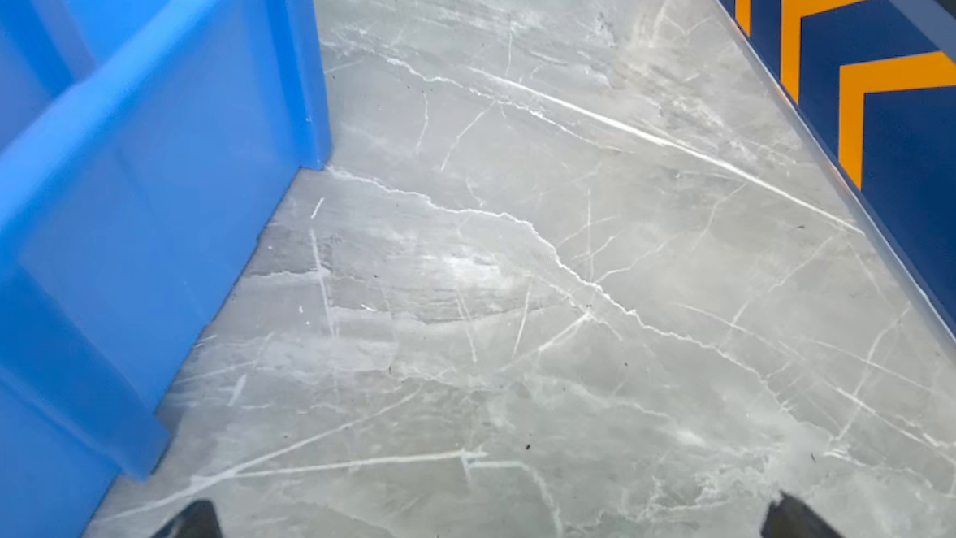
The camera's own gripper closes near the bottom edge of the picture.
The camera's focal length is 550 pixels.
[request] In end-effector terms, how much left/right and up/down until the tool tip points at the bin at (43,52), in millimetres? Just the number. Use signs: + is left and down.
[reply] [210, -34]
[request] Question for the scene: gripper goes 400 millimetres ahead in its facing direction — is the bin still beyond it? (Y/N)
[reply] N.
